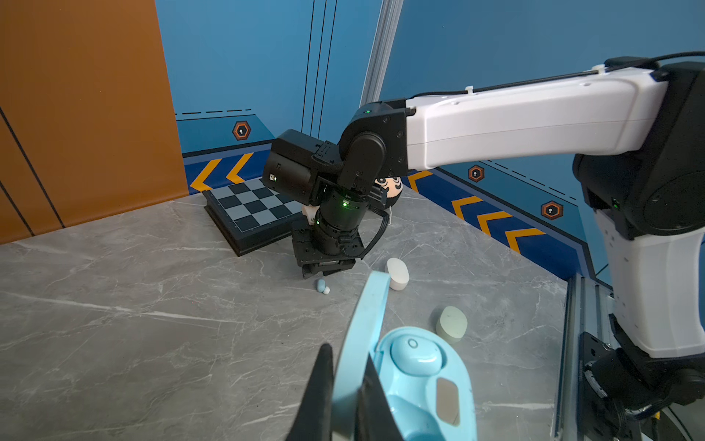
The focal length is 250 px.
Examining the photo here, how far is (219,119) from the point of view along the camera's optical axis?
54.3cm

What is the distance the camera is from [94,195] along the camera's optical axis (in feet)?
1.45

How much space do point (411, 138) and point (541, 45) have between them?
0.58 meters

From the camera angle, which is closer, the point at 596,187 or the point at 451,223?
the point at 596,187

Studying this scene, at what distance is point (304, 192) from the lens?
27.8cm

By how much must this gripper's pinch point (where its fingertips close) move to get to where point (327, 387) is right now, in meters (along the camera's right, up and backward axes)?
(-0.004, 0.006, 0.025)

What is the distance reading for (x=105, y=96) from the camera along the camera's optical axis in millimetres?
389

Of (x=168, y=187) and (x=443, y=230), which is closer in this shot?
(x=168, y=187)

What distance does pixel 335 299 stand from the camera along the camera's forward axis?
1.360 feet

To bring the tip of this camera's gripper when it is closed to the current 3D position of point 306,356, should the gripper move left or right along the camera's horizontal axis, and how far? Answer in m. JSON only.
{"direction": "left", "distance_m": 0.051}

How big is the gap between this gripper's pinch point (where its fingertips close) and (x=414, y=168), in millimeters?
180

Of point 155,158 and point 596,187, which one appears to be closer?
point 596,187

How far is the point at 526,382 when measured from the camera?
0.38 m

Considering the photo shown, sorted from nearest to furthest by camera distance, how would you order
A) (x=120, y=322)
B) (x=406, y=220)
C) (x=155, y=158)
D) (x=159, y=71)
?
1. (x=120, y=322)
2. (x=159, y=71)
3. (x=155, y=158)
4. (x=406, y=220)

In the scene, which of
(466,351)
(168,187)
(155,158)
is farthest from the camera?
(168,187)

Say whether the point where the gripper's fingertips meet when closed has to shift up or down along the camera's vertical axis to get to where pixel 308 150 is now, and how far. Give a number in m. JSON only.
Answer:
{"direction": "up", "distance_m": 0.116}

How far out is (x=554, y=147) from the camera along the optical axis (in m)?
0.20

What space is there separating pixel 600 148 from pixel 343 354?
0.837 feet

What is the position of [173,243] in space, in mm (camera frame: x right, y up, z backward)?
(-298, -46, -434)

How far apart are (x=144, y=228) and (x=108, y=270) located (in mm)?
92

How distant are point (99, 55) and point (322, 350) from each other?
522 millimetres

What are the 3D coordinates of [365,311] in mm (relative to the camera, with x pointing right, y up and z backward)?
(8, -32, -88)

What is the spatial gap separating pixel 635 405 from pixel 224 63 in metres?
0.86

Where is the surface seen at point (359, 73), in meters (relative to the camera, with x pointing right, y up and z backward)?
(0.049, 0.424, -0.784)

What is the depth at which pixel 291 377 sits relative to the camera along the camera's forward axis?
0.31 m

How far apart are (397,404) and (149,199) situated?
0.61 meters

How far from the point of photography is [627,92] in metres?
0.17
